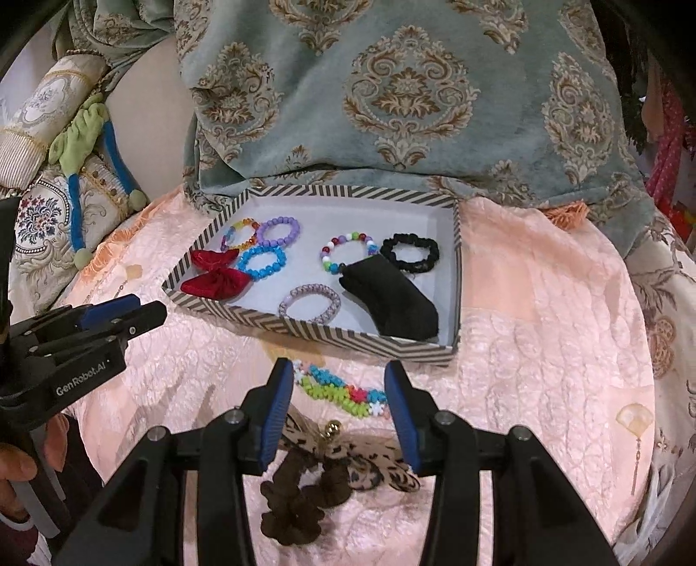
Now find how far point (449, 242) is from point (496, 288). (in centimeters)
8.0 cm

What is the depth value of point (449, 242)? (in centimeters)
29.3 cm

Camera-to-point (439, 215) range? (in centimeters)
32.8 cm

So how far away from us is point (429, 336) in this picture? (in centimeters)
21.3 cm

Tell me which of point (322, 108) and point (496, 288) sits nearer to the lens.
point (496, 288)

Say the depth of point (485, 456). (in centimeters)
6.1 cm

